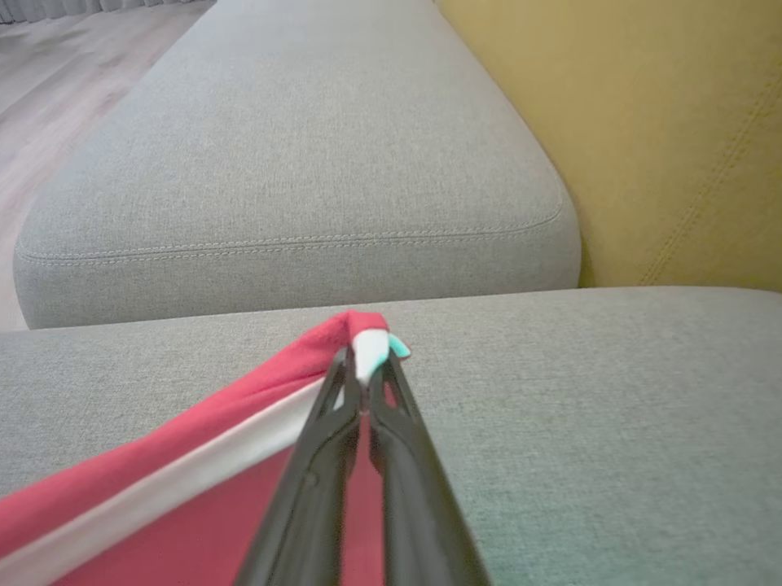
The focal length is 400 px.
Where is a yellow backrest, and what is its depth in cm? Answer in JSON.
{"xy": [697, 104], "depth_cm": 27.6}
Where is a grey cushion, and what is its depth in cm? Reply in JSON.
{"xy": [314, 169], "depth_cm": 37.2}
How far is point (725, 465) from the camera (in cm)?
16.4
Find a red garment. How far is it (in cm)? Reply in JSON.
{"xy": [186, 550], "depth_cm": 15.3}
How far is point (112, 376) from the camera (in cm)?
20.5
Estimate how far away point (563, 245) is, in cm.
37.4
